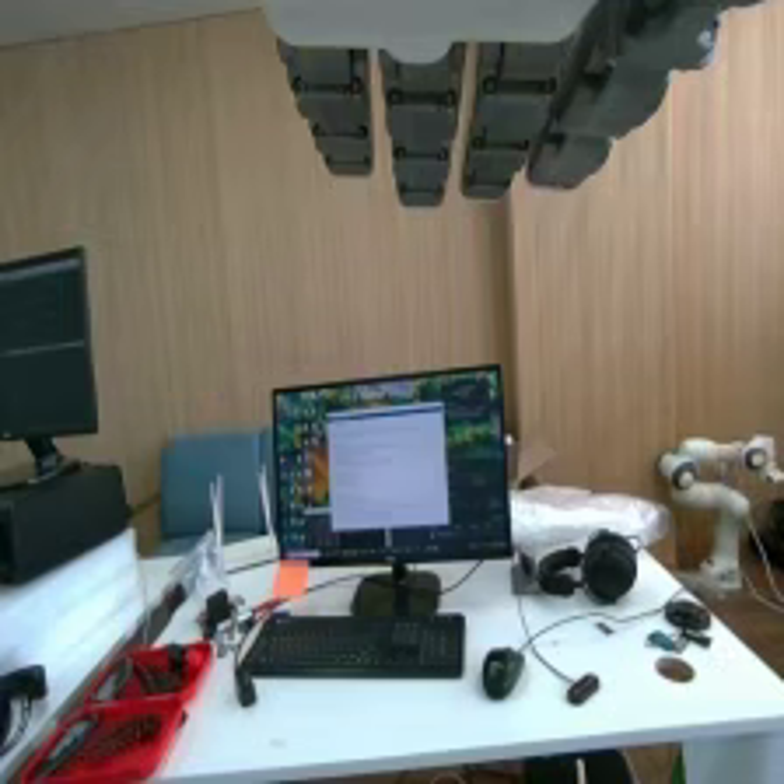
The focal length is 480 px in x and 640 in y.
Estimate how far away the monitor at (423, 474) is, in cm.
113.8
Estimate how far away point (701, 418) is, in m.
2.681
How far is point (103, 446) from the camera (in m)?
2.840
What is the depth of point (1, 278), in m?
1.126
